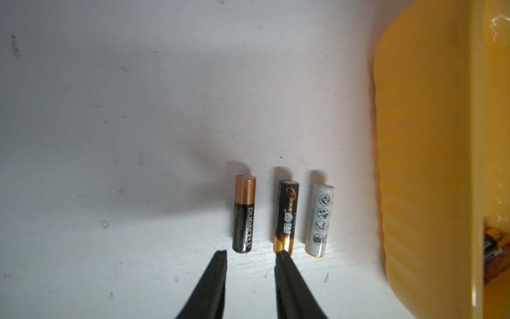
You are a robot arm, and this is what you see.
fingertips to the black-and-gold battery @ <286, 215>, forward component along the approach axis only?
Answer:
roughly 30 mm
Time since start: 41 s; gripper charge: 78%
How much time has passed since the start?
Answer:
It has been 41 seconds since the start.
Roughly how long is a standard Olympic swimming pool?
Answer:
About 50 metres
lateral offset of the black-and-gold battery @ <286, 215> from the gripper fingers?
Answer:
right: 23 mm
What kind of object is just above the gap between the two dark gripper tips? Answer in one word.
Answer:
Battery
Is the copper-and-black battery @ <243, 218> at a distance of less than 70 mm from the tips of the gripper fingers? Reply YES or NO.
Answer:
YES
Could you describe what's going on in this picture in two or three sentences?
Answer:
A few small cylindrical batteries lie side by side on a pale, slightly marked surface. A yellow-orange container stands along the right edge with something partly visible inside it, and the dark tips of a gripper poke in from the bottom.
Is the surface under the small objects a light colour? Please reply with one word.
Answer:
Yes
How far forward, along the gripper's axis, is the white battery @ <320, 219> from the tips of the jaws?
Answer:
roughly 32 mm
